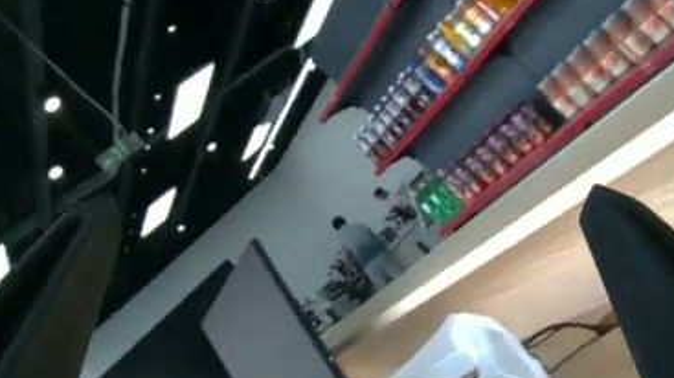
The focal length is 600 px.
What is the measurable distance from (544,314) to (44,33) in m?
3.873

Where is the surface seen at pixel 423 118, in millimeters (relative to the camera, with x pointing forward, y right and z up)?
(2562, 356, 287)

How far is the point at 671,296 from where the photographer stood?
9.2 cm

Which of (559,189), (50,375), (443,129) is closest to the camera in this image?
(50,375)

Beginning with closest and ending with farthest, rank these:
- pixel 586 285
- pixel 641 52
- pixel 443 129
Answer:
pixel 586 285 → pixel 641 52 → pixel 443 129

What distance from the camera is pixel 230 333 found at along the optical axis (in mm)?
1026

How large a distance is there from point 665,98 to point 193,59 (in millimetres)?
4863

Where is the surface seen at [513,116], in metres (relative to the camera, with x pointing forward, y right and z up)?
(2.365, 0.671, 0.270)

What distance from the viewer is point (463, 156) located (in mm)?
2658

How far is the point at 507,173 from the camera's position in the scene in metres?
2.440

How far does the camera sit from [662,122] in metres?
0.492

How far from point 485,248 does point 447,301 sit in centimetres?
22.3

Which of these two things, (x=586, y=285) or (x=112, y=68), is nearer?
(x=586, y=285)

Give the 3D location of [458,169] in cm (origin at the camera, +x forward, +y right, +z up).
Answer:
(268.4, 52.8, 7.6)

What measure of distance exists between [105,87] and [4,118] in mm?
794

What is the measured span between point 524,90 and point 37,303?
254.4 cm

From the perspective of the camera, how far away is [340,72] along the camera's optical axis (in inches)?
118.78

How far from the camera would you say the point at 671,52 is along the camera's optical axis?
191.1cm

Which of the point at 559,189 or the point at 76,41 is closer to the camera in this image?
the point at 559,189

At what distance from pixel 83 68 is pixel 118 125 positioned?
681 millimetres

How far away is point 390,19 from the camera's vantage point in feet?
8.363

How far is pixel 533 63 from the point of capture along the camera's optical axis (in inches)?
94.99

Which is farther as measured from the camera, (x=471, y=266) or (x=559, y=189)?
(x=471, y=266)
